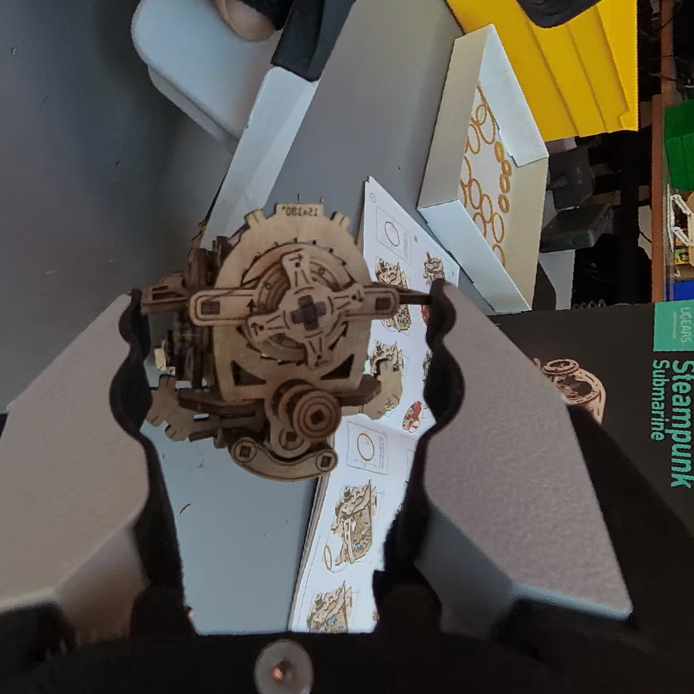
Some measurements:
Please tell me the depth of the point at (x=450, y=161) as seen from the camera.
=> 0.376 m
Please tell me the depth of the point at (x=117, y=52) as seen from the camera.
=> 0.183 m
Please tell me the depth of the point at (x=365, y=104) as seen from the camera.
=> 0.324 m
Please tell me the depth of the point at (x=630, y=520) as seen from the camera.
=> 0.076 m
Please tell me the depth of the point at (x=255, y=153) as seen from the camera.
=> 0.153 m
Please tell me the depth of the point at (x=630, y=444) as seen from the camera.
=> 0.347 m
